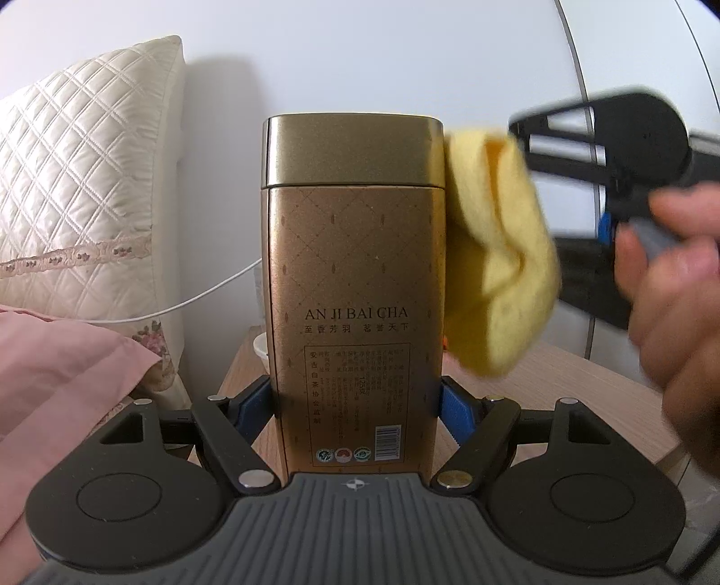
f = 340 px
1. How far from the camera would you say the surface at [411, 213] is?
108 mm
2. Which one is deeper in the image, the surface at [222, 403] or the surface at [534, 498]?
the surface at [222, 403]
3. Tell me how far into the scene the surface at [575, 490] sits, measured from the camera.
51 mm
4. Need depth of the surface at [281, 188] from the camera.
102 mm
